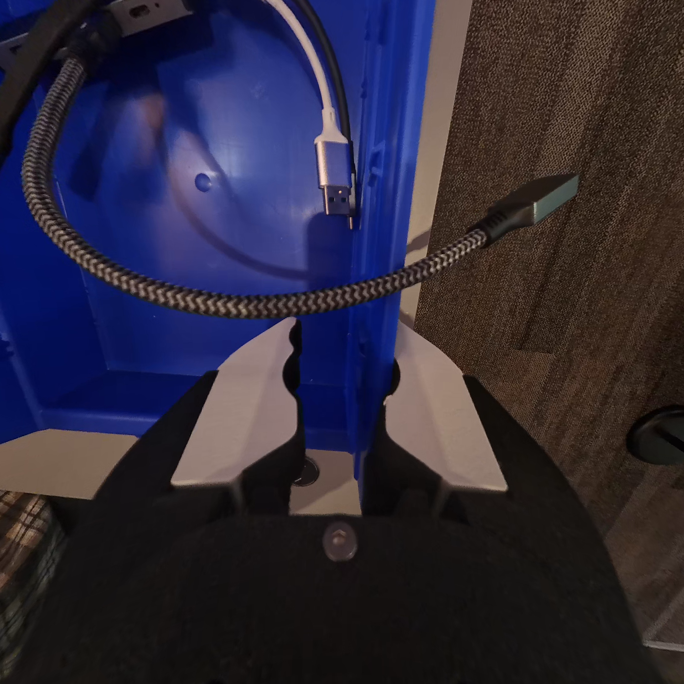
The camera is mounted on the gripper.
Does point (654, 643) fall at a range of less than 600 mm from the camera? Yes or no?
no
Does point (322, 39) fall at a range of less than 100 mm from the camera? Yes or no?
no
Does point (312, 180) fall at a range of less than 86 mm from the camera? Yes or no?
no
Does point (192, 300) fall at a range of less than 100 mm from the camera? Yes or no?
yes
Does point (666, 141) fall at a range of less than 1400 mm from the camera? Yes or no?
yes
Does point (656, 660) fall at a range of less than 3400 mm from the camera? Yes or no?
yes
